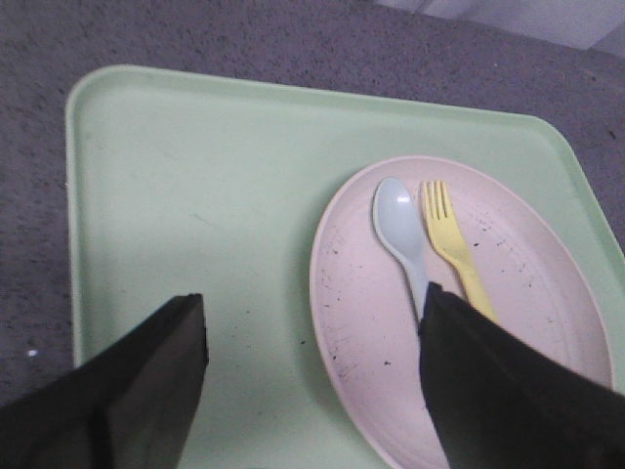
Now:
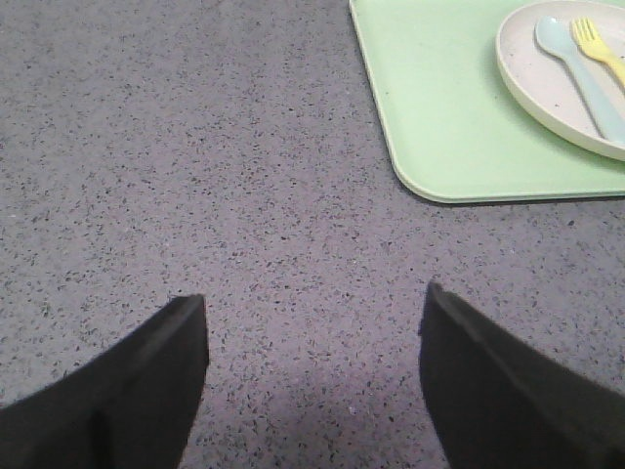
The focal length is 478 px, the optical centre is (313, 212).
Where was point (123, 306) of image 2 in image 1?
out of view
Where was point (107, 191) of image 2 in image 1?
out of view
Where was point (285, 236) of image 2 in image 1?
out of view
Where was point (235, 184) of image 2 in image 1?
out of view
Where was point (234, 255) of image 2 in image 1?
out of view
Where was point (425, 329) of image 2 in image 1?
on the gripper
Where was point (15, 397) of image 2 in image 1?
out of view
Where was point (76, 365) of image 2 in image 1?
out of view
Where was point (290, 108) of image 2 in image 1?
out of view
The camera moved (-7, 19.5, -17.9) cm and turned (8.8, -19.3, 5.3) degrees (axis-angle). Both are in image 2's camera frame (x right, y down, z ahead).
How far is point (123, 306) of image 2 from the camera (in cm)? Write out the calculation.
Match in image 1: out of view, so can't triangulate
Depth by eye ≈ 26.3 cm
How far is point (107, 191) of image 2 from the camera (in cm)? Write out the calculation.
Match in image 1: out of view, so can't triangulate
Depth by eye ≈ 30.7 cm
